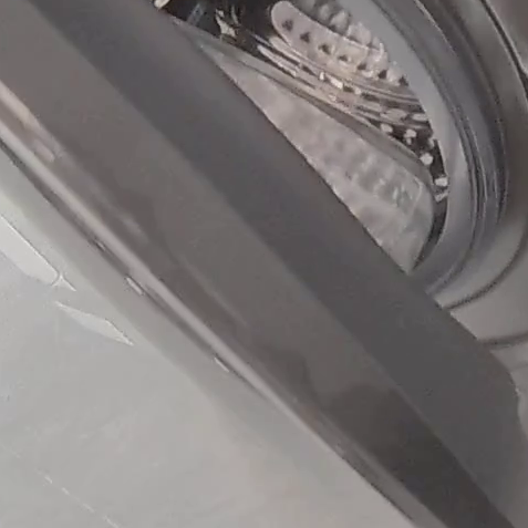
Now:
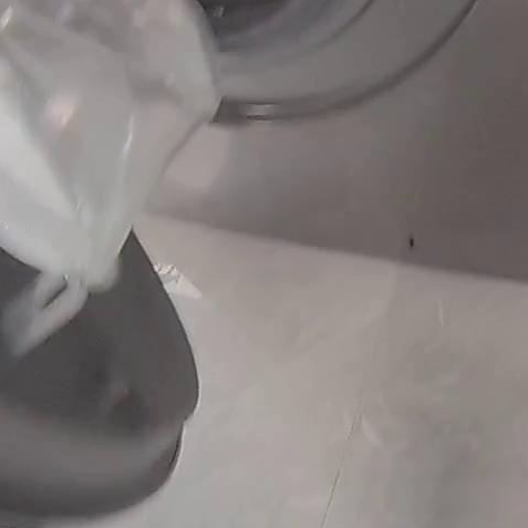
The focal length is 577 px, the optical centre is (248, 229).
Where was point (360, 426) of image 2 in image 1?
out of view
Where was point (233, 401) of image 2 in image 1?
out of view
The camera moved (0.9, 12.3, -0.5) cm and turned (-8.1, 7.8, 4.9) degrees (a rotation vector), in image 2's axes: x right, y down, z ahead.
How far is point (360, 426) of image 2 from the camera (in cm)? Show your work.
Same point in image 1: out of view, so can't triangulate
Depth by eye ≈ 55.3 cm
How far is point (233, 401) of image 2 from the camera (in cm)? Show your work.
Same point in image 1: out of view, so can't triangulate
Depth by eye ≈ 61.5 cm
